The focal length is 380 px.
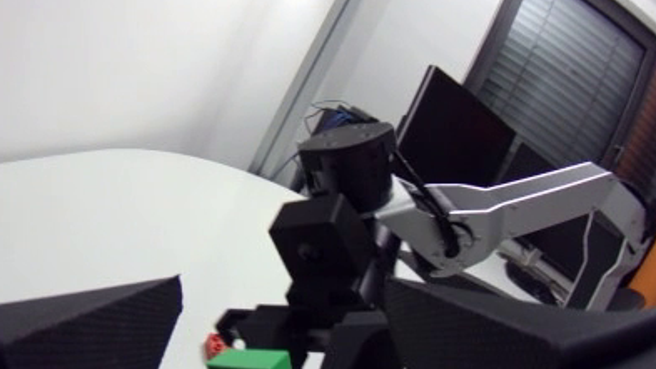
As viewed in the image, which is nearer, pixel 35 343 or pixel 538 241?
pixel 35 343

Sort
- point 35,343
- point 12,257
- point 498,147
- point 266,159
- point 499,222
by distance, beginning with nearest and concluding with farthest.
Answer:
1. point 35,343
2. point 499,222
3. point 12,257
4. point 266,159
5. point 498,147

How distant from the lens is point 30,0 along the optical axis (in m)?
0.394

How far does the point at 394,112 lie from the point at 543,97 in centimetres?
99.2

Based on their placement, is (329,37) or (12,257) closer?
(12,257)

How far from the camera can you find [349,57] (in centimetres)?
194.9

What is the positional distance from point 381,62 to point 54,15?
177.7 centimetres

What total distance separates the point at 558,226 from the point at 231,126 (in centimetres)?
155.7

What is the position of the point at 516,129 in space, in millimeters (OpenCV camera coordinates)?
(1196, -340, 2165)

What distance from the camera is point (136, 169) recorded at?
718 mm

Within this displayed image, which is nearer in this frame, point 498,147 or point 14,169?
point 14,169

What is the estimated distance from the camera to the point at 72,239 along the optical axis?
1.458 ft

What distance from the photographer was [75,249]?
1.421 feet

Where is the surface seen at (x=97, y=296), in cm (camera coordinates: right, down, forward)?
(-4.9, 2.5, 6.9)

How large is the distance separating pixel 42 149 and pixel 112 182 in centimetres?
16.5

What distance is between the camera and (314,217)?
0.676ft

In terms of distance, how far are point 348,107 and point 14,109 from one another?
1223 mm

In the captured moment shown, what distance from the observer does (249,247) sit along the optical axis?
0.687m

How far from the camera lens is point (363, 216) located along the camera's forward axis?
0.270 meters

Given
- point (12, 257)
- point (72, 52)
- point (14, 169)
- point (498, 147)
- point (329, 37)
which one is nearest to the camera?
point (12, 257)

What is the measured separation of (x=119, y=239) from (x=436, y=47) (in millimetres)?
1928

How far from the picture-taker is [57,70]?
1.709 ft

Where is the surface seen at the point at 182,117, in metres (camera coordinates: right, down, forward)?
(-0.386, -0.181, 0.954)
